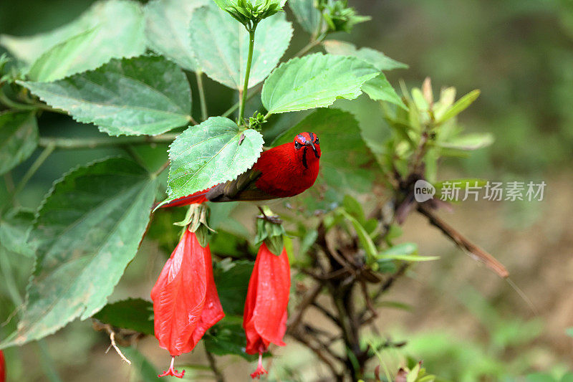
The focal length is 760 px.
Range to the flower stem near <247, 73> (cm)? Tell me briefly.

34.6 cm, roughly.

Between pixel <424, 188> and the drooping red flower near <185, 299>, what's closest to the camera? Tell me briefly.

That's the drooping red flower near <185, 299>.

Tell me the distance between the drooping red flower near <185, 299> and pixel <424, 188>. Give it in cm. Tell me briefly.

Roughly 17.1 cm in a straight line.

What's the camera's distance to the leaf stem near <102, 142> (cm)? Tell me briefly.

Around 47.6 cm.

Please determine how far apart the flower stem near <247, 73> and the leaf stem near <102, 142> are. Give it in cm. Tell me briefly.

approx 16.3 cm

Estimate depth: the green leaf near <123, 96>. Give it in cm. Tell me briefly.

It's 39.7 cm away.

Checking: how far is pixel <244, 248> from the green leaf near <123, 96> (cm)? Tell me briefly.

Estimated: 11.2 cm.

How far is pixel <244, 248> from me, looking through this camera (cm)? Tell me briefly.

Roughly 44.4 cm from the viewpoint.

